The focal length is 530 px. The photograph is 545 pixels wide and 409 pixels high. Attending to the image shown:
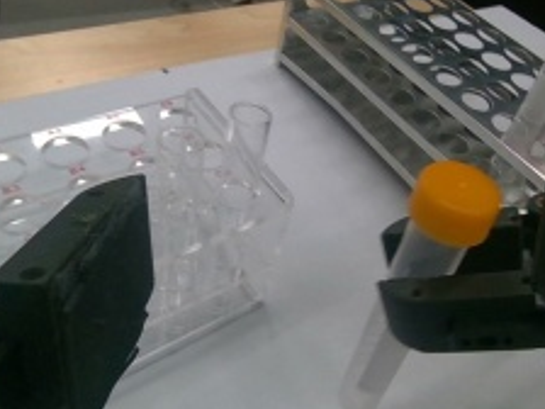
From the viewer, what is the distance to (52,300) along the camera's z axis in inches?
2.57

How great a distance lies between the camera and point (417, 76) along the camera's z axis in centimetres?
29.0

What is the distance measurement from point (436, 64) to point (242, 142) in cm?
16.4

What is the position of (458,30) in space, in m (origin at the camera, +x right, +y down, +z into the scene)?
(0.119, -0.111, 0.332)

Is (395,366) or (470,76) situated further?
(470,76)

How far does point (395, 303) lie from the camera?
143mm

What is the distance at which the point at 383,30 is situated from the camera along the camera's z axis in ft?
1.053

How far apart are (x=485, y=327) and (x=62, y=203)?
0.145 m

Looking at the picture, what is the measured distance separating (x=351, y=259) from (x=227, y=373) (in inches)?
3.73

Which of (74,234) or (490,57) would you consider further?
(490,57)

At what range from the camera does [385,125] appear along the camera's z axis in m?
0.332

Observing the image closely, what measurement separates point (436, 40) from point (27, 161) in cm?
24.2

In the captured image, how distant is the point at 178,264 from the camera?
19.4cm

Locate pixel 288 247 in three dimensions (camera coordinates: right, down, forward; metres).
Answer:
(0.009, 0.023, 0.286)

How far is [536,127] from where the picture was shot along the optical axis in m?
0.270

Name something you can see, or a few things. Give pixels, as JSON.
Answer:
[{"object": "clear rack", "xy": [18, 225]}]

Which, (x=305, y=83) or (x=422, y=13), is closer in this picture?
(x=422, y=13)

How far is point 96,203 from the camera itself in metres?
0.087
